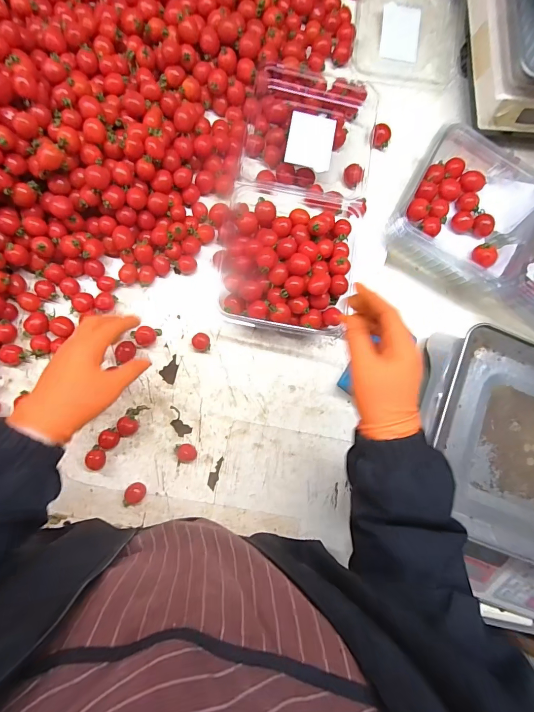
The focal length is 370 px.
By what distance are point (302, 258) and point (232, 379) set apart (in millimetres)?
182

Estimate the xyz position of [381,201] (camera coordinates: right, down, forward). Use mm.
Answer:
(168, -226, 536)

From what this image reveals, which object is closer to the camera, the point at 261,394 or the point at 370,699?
the point at 370,699

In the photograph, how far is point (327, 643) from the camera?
20.2 centimetres

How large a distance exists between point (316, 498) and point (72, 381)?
34.0cm

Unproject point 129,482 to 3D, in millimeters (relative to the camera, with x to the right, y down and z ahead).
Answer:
(-176, 162, 468)

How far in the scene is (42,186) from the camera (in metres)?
0.43

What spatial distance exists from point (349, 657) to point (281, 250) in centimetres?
38.3

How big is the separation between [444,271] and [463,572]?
1.237ft

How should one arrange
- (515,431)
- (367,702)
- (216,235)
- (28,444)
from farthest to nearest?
(216,235)
(515,431)
(28,444)
(367,702)

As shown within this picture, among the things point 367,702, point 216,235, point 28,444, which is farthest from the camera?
point 216,235

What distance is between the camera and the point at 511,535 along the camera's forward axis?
1.342ft

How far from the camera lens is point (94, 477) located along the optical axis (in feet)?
1.51

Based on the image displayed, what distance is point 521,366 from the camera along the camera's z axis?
0.44m

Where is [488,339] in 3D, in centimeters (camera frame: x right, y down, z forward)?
(26.1, -2.0, 43.3)

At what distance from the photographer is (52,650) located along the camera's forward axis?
0.572 feet

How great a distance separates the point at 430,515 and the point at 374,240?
0.38 m

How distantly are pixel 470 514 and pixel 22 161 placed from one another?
641mm

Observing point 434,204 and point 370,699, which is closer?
point 370,699

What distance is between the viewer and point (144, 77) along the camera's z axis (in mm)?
469

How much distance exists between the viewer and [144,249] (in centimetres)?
46.8

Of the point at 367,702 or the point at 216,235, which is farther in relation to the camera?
the point at 216,235

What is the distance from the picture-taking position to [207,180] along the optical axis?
49.3 cm
